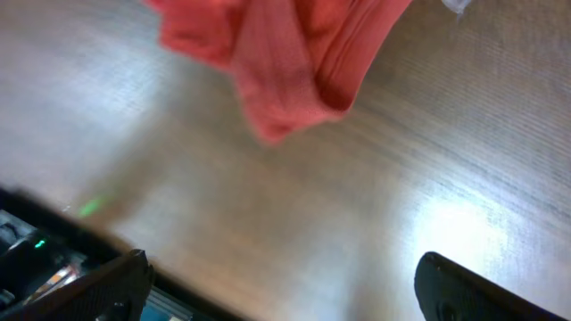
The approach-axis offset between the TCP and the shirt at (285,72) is 6.0 cm.
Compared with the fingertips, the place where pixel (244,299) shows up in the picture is lower.
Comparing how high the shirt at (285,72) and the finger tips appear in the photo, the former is higher.
